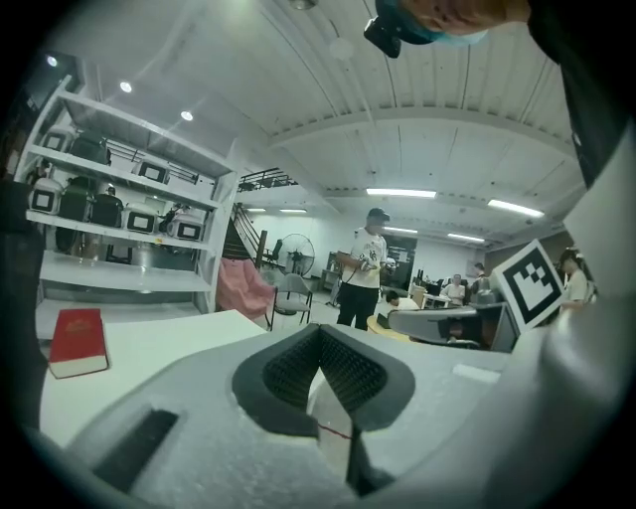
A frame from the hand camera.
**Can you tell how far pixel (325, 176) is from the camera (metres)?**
3.317 m

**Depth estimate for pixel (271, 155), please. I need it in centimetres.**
235.0 cm

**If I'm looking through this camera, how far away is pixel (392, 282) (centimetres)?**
583.3 cm

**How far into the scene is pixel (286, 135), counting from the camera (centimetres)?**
197.8 cm

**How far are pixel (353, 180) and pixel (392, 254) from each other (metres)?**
3.927 m

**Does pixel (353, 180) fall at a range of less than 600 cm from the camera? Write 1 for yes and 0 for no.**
1

